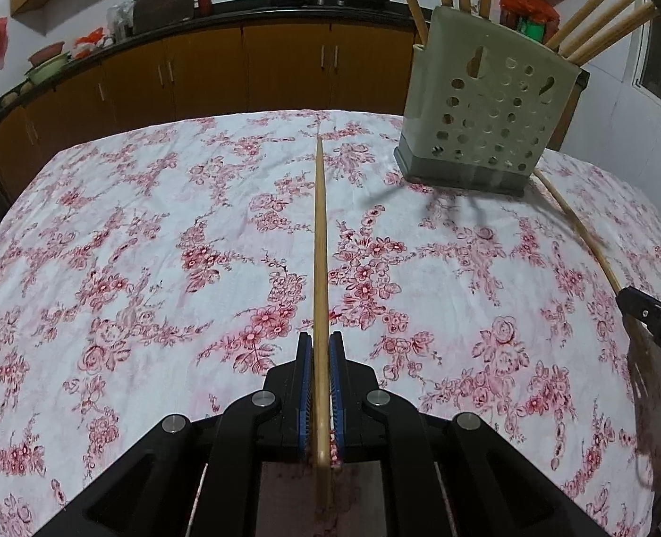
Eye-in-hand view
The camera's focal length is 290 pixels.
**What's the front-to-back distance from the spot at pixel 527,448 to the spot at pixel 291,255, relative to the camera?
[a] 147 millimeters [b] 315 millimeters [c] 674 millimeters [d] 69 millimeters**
[d] 69 millimeters

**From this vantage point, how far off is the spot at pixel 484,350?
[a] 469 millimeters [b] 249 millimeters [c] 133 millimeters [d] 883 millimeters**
[c] 133 millimeters

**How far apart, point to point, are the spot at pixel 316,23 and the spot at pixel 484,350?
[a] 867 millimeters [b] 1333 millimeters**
[b] 1333 millimeters

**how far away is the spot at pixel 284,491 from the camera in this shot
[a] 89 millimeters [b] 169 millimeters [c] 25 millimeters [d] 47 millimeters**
[a] 89 millimeters

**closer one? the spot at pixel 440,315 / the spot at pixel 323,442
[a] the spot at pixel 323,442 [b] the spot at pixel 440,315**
[a] the spot at pixel 323,442

